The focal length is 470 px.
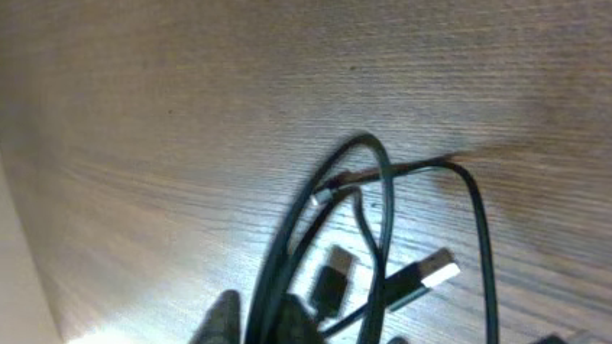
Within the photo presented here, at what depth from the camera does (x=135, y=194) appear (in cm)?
41.5

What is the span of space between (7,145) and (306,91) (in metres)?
0.659

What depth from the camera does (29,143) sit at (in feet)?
1.987

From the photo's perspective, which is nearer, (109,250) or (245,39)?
(245,39)

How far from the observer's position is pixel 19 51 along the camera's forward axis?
511 mm

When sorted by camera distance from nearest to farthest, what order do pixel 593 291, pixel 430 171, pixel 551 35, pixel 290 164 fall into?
1. pixel 551 35
2. pixel 593 291
3. pixel 430 171
4. pixel 290 164

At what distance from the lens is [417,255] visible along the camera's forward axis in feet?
0.721

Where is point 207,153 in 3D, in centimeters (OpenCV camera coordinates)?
(-6.6, -1.2, 31.1)

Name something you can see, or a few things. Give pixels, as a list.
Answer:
- USB plug [436,271]

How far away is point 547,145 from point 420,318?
0.107m

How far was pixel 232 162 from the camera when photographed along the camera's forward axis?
294 mm

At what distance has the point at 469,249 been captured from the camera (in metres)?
0.200

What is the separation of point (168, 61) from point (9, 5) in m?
0.325

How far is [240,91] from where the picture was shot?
10.44 inches

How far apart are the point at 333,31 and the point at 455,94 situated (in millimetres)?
61

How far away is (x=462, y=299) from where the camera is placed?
0.212 m

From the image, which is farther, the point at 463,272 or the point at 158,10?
the point at 158,10

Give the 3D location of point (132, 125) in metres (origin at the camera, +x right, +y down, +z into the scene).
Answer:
(-0.142, -0.038, 0.372)
